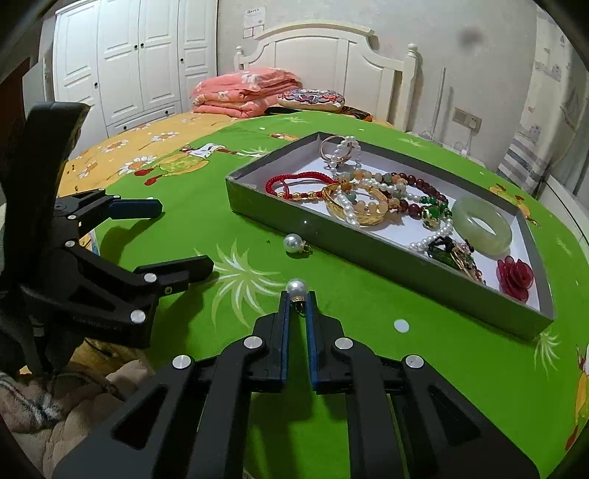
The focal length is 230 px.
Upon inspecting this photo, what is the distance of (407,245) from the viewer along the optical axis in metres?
0.16

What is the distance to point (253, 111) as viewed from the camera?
1167 mm

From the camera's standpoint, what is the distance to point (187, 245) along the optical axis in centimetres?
16.6

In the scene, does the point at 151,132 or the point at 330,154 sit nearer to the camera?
the point at 330,154

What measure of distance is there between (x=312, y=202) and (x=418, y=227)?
0.10 metres

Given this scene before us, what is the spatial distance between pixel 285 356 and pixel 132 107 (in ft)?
7.59

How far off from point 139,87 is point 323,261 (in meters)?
2.30

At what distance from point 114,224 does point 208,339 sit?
0.587 ft

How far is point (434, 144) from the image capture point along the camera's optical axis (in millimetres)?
414

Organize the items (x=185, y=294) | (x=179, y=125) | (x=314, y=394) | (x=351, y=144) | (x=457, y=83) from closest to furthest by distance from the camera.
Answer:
(x=314, y=394) < (x=185, y=294) < (x=351, y=144) < (x=457, y=83) < (x=179, y=125)

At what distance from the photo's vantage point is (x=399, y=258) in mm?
127

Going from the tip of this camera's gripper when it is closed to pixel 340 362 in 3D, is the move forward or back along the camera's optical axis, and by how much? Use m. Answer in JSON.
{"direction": "back", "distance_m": 0.057}

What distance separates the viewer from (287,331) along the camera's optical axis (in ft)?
0.29

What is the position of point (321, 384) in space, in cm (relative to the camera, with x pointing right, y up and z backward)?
(0.8, -4.7, -6.5)

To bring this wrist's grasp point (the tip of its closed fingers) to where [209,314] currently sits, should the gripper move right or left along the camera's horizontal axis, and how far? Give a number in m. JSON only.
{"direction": "left", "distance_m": 0.052}

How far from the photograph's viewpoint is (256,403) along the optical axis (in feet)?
0.29

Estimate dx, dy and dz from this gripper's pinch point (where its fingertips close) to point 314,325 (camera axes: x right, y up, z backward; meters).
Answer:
(0.006, 0.003, 0.040)

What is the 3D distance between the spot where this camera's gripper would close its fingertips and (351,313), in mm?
32

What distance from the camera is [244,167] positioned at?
7.57 inches

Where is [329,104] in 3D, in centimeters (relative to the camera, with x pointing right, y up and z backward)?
(16.7, 70.2, -98.2)

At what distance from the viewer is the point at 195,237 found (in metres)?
0.17

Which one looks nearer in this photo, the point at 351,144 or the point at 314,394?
the point at 314,394

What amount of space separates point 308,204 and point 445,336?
15.3 cm

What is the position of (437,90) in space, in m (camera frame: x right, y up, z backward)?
(0.794, 0.859, -0.874)

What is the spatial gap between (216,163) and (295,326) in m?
0.24

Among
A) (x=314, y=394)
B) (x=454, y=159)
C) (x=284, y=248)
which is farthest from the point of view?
(x=454, y=159)

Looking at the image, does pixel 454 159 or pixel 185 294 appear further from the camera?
pixel 454 159
